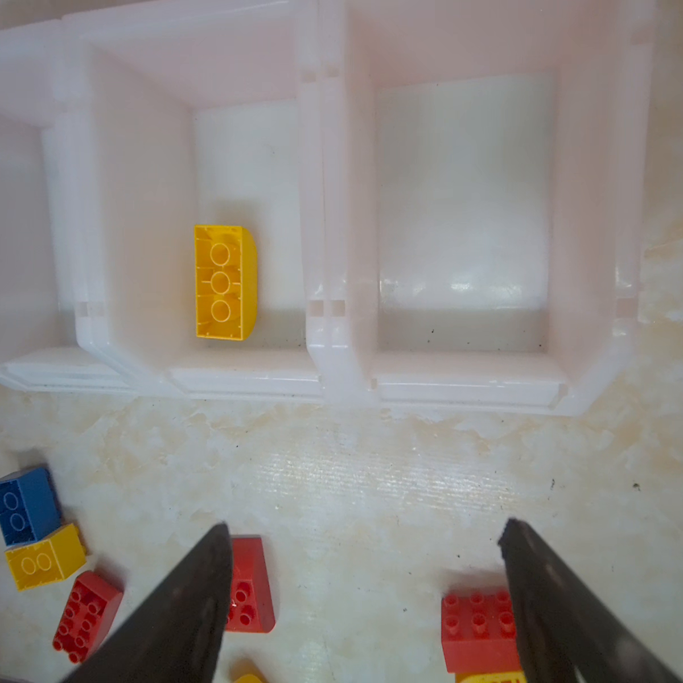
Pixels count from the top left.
To spot the yellow lego near (224, 282) near the beginning of an edge-to-edge sweep of the photo, should the sweep begin at the left or right edge? Answer: left
If the yellow lego near (224, 282) gets towed away from the middle of the image, which side goes first, right or left? Answer: left
